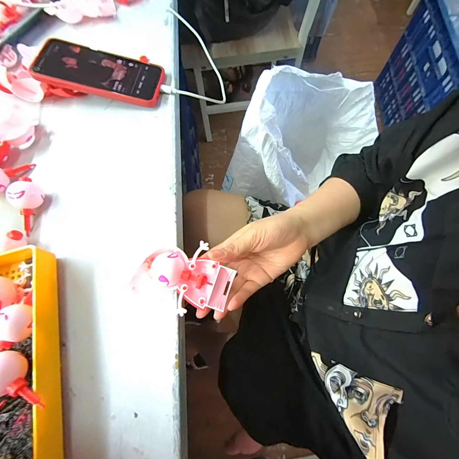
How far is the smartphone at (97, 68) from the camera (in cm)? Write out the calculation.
Opposite edges: (35, 56), (160, 90)
Physical size across the line of sight ≈ 18.4 cm
Size in pixels = √((160 - 35)² + (90 - 56)²) = 130 px
Focal length ≈ 240 px
Depth = focal length × physical size / size in pixels = 240 × 18.4 / 130 = 34.0 cm
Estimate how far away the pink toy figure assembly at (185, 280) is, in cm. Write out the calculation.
Opposite edges: (132, 278), (234, 278)
Physical size across the line of sight ≈ 11.0 cm
Size in pixels = 234 - 132 = 102 px
Depth = focal length × physical size / size in pixels = 240 × 11.0 / 102 = 25.9 cm
